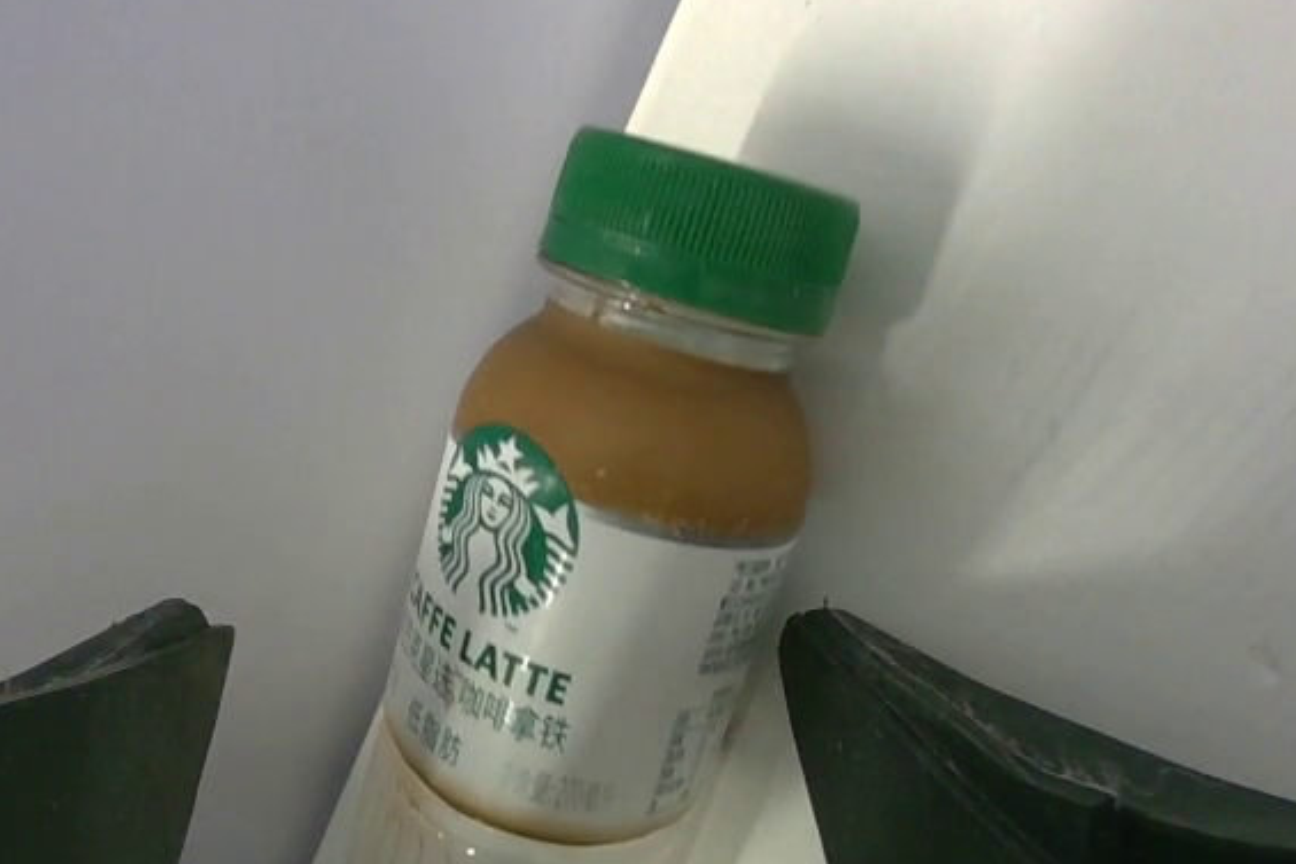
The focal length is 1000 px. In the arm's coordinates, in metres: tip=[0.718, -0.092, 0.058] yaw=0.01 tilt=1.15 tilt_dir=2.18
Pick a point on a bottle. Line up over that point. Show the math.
Bottle: at (620, 482)
Going straight down, the gripper lands at: (666, 602)
Gap right in the image ≈ 0.040 m, after correcting for the viewing angle (in raw pixels, the point is left of the landing spot)
Gap up in the image ≈ 0.021 m
Image right, in the arm's axes = (cos(yaw), sin(yaw)) = (cos(0.01), sin(0.01)) = (1.000, 0.010)
Image up, in the arm's axes = (-sin(yaw), cos(yaw)) = (-0.010, 1.000)
Move = gap right · image right + gap up · image up = 0.040 · (1.000, 0.010) + 0.021 · (-0.010, 1.000) = (0.040, 0.021) m
New position = tip + move = (0.718, -0.092) + (0.040, 0.021) = (0.758, -0.071) m
Distance to move = √(0.040² + 0.021²) = 0.045 m
Already lined up (within 0.02 m)? 0.045 ≥ 0.02, so no
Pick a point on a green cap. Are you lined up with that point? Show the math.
Green cap: at (675, 223)
Going straight down, the gripper lands at: (666, 602)
Gap right in the image ≈ 0.045 m
Gap up in the image ≈ 0.049 m
Image right, in the arm's axes = (cos(yaw), sin(yaw)) = (cos(0.01), sin(0.01)) = (1.000, 0.010)
Image up, in the arm's axes = (-sin(yaw), cos(yaw)) = (-0.010, 1.000)
Move = gap right · image right + gap up · image up = 0.045 · (1.000, 0.010) + 0.049 · (-0.010, 1.000) = (0.045, 0.049) m
New position = tip + move = (0.718, -0.092) + (0.045, 0.049) = (0.763, -0.043) m
Distance to move = √(0.045² + 0.049²) = 0.067 m
Lined up (within 0.02 m)? 0.067 ≥ 0.02, so no
